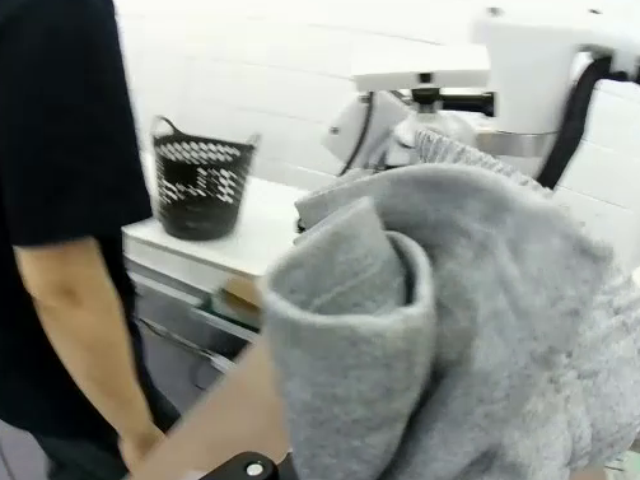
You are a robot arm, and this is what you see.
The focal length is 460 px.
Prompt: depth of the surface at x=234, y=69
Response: Approx. 1.87 m.

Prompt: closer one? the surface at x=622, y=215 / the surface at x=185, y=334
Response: The surface at x=622, y=215.

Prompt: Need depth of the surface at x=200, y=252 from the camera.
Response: Approx. 0.96 m.

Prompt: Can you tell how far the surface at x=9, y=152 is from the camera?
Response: Approx. 0.31 m.

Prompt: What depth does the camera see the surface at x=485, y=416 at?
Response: Approx. 0.07 m.

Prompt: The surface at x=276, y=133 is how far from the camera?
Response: Approx. 1.90 m.

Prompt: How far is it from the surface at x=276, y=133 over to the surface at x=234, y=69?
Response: Approx. 0.34 m.

